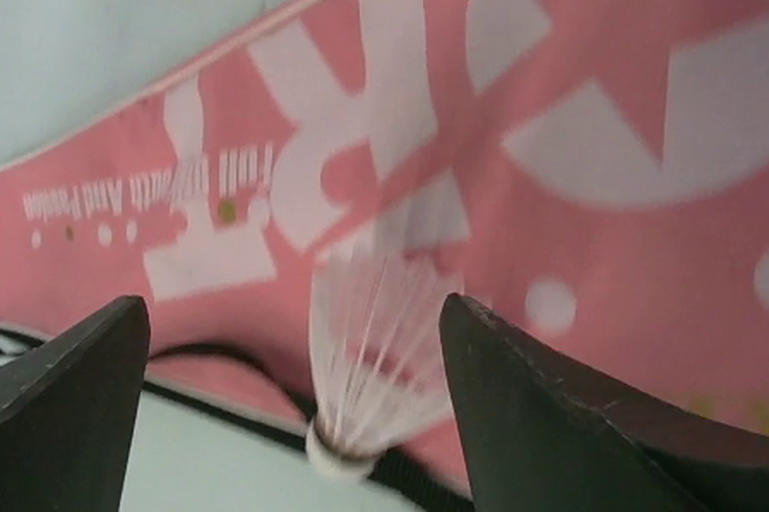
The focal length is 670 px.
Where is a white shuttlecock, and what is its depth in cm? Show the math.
Position in the image: (377, 300)
Edges: (374, 464), (388, 252)
Apparent size = sqrt((388 - 374)^2 + (464 - 252)^2) = 212 px
Actual size ≈ 7.3 cm
Distance from the camera = focal length * actual size / apparent size = 670 * 7.3 / 212 = 23.1 cm
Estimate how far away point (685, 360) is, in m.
0.178
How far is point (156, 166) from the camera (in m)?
0.333
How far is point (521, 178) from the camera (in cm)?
20.4
